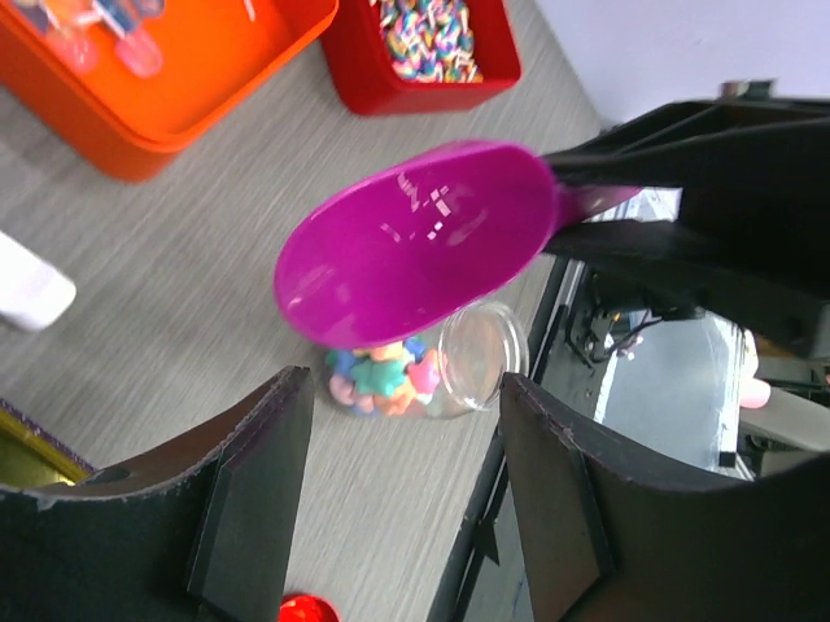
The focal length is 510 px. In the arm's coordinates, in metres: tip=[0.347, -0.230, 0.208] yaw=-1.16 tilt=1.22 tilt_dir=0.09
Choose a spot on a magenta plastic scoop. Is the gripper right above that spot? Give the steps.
Magenta plastic scoop: at (431, 233)
Going straight down, the gripper lands at: (184, 400)
Gap right in the image ~ 0.027 m
Gap up in the image ~ 0.056 m
Image right, in the arm's axes = (cos(yaw), sin(yaw)) = (cos(-1.16), sin(-1.16)) = (0.399, -0.917)
Image up, in the arm's axes = (-sin(yaw), cos(yaw)) = (0.917, 0.399)
Move = gap right * image right + gap up * image up = 0.027 * (0.399, -0.917) + 0.056 * (0.917, 0.399) = (0.062, -0.002) m
Target = tip + move = (0.347, -0.230) + (0.062, -0.002) = (0.409, -0.232) m
Distance to move = sqrt(0.062**2 + (-0.002)**2) = 0.062 m
Lined up (within 0.02 m)? 0.062 >= 0.02, so no
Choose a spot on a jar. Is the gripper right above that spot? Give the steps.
Jar: at (442, 372)
Going straight down, the gripper lands at: (184, 400)
Gap right in the image ~ 0.096 m
Gap up in the image ~ 0.014 m
Image right, in the arm's axes = (cos(yaw), sin(yaw)) = (cos(-1.16), sin(-1.16)) = (0.399, -0.917)
Image up, in the arm's axes = (-sin(yaw), cos(yaw)) = (0.917, 0.399)
Move = gap right * image right + gap up * image up = 0.096 * (0.399, -0.917) + 0.014 * (0.917, 0.399) = (0.051, -0.082) m
Target = tip + move = (0.347, -0.230) + (0.051, -0.082) = (0.398, -0.312) m
Distance to move = sqrt(0.051**2 + (-0.082)**2) = 0.097 m
Lined up (within 0.02 m)? 0.097 >= 0.02, so no
